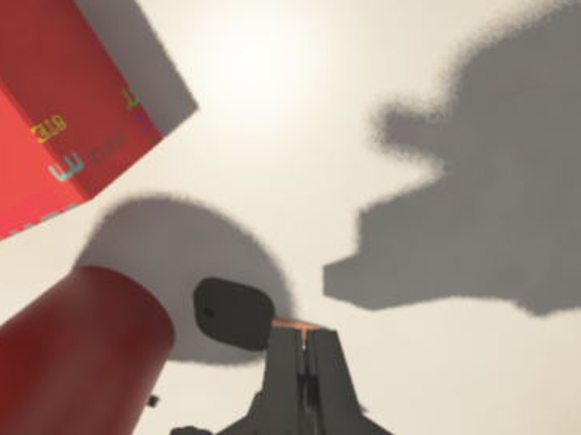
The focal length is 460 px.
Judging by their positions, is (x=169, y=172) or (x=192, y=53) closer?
(x=192, y=53)

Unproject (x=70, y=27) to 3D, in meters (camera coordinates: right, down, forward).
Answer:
(-0.049, -0.042, 0.099)

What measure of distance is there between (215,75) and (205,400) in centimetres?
13.2

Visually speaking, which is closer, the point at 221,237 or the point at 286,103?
the point at 286,103

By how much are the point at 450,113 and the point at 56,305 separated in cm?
12.0

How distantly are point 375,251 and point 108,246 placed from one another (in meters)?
0.086

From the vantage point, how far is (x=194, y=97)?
0.355 ft

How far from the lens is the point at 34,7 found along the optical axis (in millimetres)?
92

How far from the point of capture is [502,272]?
111mm

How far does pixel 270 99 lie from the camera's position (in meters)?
0.103

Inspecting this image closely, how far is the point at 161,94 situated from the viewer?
110 millimetres

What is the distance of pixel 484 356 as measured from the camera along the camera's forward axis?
12.7cm

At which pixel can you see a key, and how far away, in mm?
[237,315], 142 mm

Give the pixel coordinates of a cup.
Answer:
(18, 419)

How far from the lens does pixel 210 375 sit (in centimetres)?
17.0

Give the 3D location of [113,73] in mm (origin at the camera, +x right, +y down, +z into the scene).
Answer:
(-42, -34, 107)

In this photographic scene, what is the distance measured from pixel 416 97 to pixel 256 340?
8.9 centimetres

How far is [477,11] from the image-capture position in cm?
8.4
